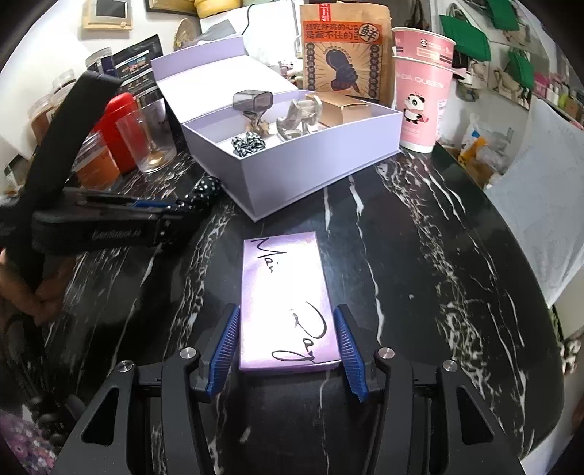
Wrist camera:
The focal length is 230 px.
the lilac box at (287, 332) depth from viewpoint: 10.7 cm
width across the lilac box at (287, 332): 4.8 cm
